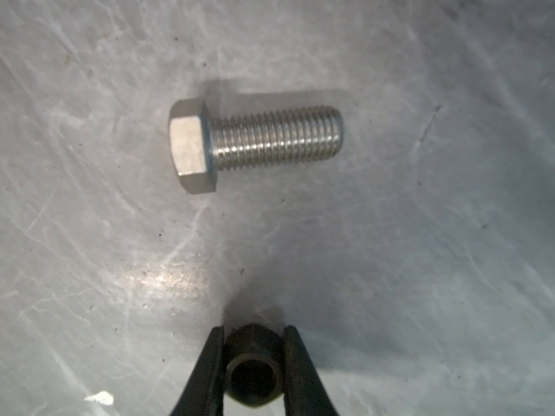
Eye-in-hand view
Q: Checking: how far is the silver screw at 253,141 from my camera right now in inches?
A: 2.7 inches
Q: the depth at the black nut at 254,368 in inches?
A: 3.7 inches
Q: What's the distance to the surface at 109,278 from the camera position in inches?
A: 3.6 inches
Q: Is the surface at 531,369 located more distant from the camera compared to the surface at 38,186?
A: Yes
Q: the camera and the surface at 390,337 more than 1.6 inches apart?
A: Yes
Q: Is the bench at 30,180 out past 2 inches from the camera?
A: Yes
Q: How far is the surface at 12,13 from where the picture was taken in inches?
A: 2.8 inches
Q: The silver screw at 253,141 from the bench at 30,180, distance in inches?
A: 3.5 inches
